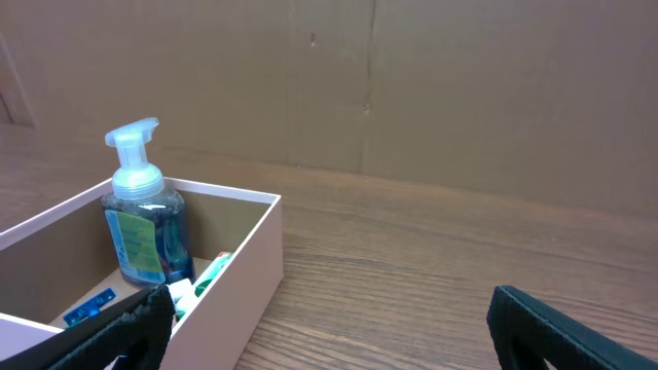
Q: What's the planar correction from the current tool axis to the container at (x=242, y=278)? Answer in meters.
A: It's 0.066 meters to the left and 0.103 meters down.
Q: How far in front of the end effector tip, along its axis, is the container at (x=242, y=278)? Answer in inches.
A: The container at (x=242, y=278) is 5.2 inches ahead.
